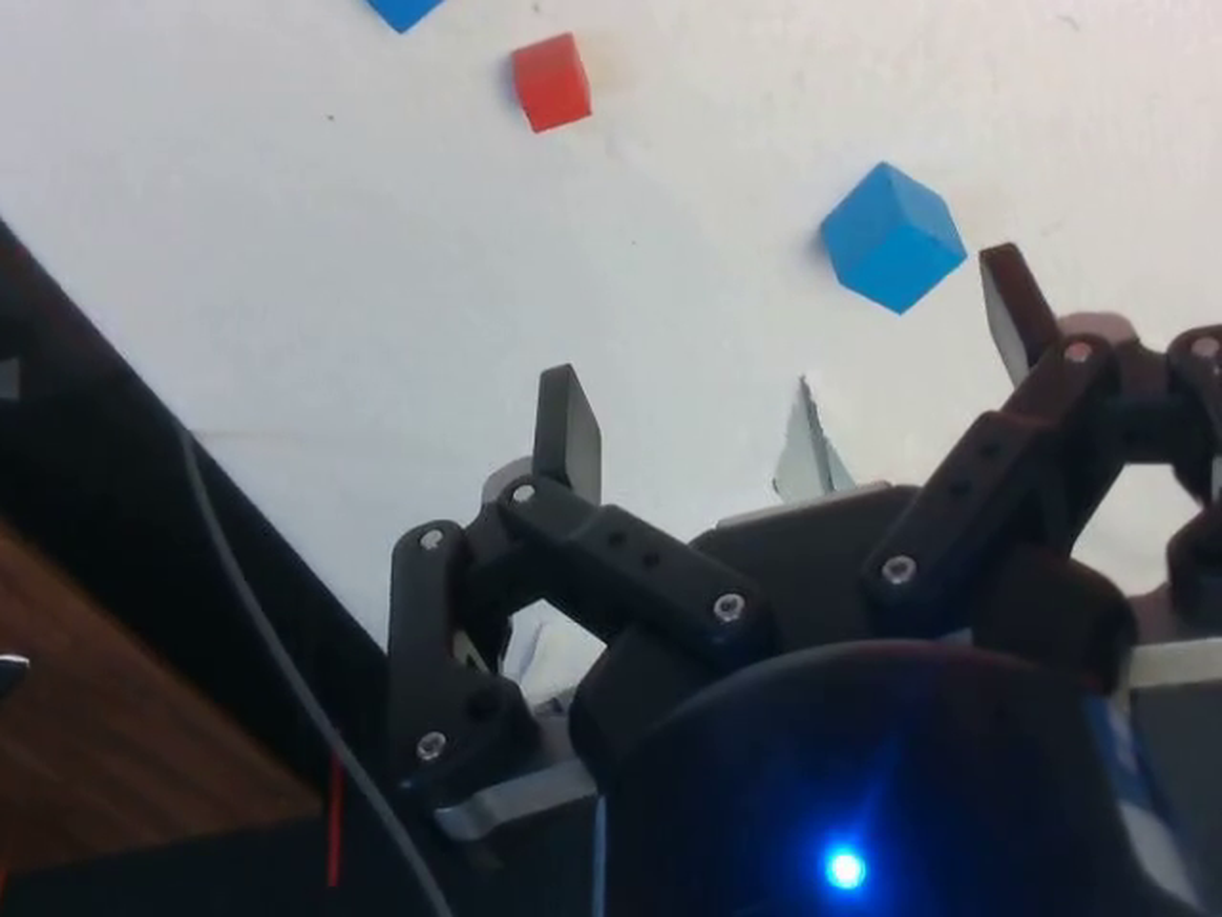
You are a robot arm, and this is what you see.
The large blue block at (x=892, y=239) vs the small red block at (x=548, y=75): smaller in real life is the small red block.
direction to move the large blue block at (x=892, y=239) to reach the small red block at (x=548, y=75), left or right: left
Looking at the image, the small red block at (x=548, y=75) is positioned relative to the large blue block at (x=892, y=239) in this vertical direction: up.
